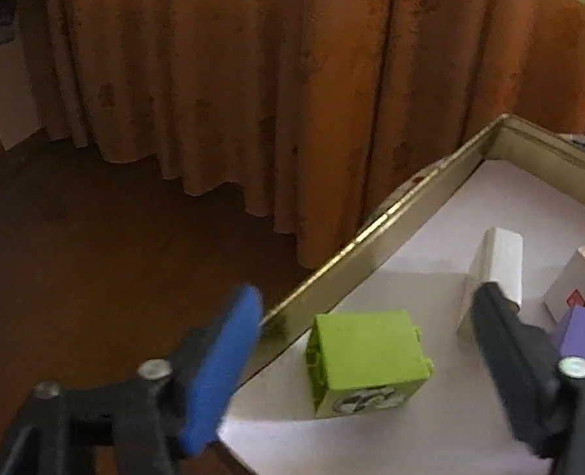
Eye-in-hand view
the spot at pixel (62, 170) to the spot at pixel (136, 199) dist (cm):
40.4
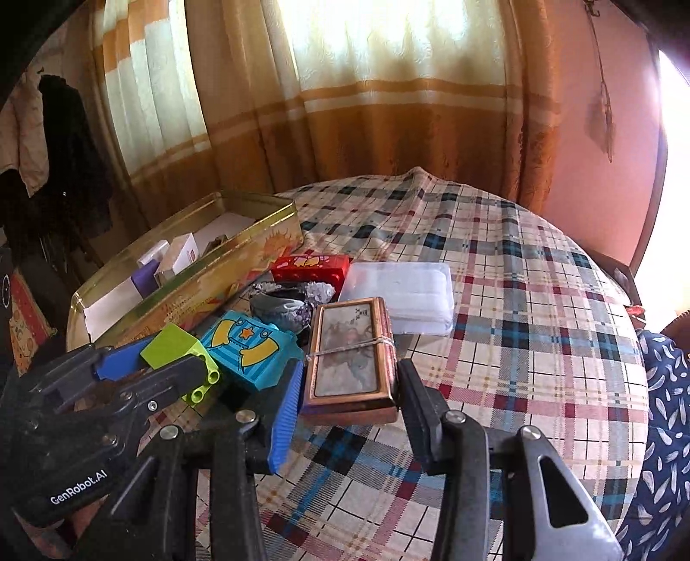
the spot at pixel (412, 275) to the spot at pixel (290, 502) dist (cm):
16.4
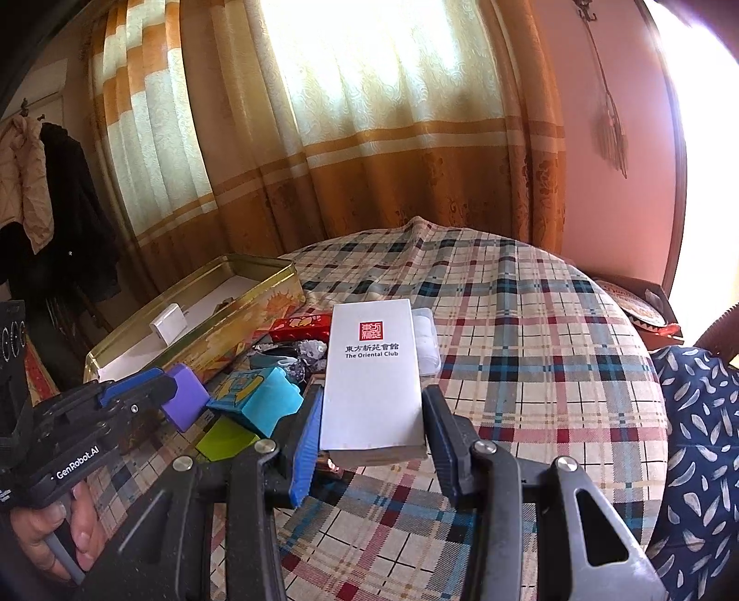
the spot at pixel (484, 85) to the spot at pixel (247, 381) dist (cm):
67.2
